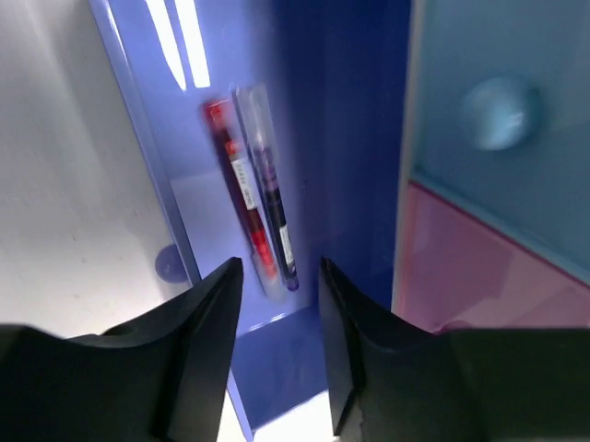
Q: What distance is the dark purple pen at (272, 207) from the robot's fingertips?
A: 7.7 cm
Q: Fingertips to the drawer at (304, 359), what's the distance?
A: 12.8 cm
Q: What's the fingertip-to-target distance if the target is the red pen at (241, 198)?
A: 7.4 cm
